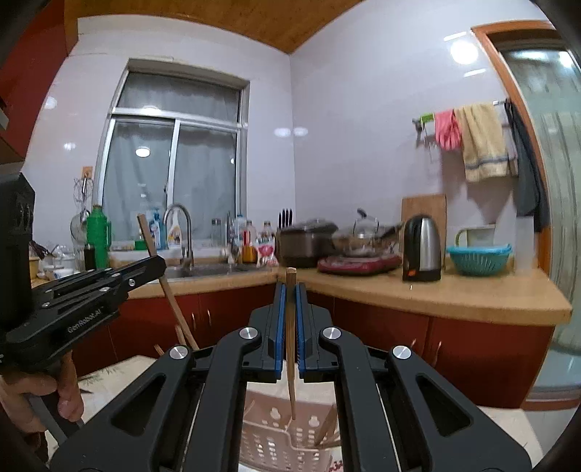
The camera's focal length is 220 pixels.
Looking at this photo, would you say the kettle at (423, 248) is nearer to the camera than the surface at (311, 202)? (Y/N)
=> Y
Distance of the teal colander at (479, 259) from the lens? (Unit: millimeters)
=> 571 millimeters
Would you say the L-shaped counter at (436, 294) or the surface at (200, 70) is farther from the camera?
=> the surface at (200, 70)
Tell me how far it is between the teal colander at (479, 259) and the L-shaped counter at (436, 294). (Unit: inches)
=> 10.4 inches
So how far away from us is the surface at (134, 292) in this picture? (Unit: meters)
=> 0.661 meters
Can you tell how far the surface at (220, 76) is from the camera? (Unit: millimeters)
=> 1510 millimeters
